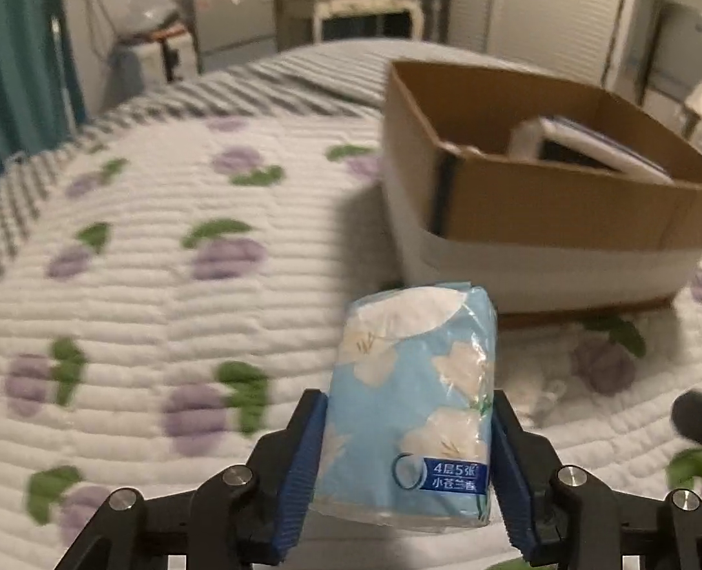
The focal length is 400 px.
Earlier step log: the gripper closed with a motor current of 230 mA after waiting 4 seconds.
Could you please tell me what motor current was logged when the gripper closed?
230 mA

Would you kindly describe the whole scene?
A black gripper with blue pads holds a light blue tissue pack decorated with pale flowers above a bed. The bed has a white quilt with purple and green motifs, and an open brown and white cardboard box sits on it. A teal curtain and some furniture can be seen in the background.

Length of the straight line joining the light blue tissue pack at (x=415, y=415) and the white quilt at (x=147, y=318)?
About 19.9 cm apart.

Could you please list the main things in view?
Tissue pack, gripper, cardboard box, floral quilt, teal curtain

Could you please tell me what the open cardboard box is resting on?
The white quilt on the bed

